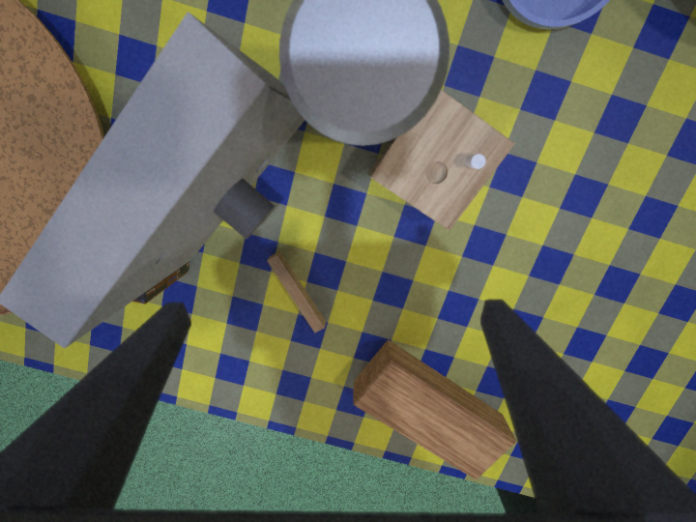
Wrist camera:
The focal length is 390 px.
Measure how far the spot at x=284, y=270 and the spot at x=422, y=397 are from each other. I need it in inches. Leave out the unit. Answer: 5
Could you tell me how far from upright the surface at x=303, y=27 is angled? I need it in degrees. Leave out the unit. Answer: 90
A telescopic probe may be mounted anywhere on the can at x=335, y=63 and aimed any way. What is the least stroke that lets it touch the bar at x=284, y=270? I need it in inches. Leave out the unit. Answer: 3
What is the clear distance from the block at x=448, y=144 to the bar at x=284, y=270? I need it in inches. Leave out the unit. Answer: 3
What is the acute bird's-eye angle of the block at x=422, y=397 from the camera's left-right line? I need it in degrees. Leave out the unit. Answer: 35
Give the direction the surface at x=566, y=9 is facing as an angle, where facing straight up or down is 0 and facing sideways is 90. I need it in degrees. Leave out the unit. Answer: 0
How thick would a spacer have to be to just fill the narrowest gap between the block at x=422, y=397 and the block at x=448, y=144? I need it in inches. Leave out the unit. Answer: 4
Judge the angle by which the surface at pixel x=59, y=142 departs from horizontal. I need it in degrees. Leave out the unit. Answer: 0
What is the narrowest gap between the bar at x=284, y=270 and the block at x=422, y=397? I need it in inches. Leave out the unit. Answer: 2
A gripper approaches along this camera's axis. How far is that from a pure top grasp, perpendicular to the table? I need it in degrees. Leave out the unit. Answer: 17
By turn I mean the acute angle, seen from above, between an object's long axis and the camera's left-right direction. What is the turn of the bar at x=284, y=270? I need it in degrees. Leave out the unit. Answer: 60
